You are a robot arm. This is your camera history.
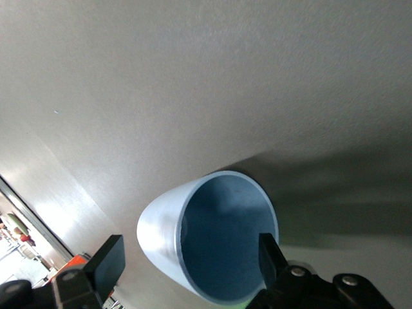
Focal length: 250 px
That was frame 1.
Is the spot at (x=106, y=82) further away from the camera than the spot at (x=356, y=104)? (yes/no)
Yes.
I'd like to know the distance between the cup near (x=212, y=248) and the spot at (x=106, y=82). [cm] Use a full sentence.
The Euclidean distance from the cup near (x=212, y=248) to the spot at (x=106, y=82) measures 16.5 cm.
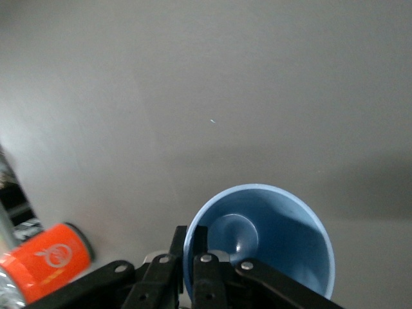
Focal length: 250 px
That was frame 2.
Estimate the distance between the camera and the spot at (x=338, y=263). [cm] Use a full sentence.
The picture puts the spot at (x=338, y=263) at a depth of 37.5 cm.
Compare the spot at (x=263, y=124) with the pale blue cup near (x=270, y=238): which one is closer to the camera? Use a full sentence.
Between the spot at (x=263, y=124) and the pale blue cup near (x=270, y=238), the one more in the foreground is the pale blue cup near (x=270, y=238).
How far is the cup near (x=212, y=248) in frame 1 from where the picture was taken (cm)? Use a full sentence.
Measured from the camera, the cup near (x=212, y=248) in frame 1 is 20.0 cm away.
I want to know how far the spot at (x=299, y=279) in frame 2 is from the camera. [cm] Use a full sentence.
Seen from the camera, the spot at (x=299, y=279) in frame 2 lies at a depth of 15.7 cm.
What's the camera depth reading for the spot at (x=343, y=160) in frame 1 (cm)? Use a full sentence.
The spot at (x=343, y=160) in frame 1 appears at a camera distance of 12.6 cm.
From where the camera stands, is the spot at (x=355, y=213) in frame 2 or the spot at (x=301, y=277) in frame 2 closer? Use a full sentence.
Of the spot at (x=301, y=277) in frame 2 and the spot at (x=355, y=213) in frame 2, the one nearer the lens is the spot at (x=301, y=277) in frame 2.
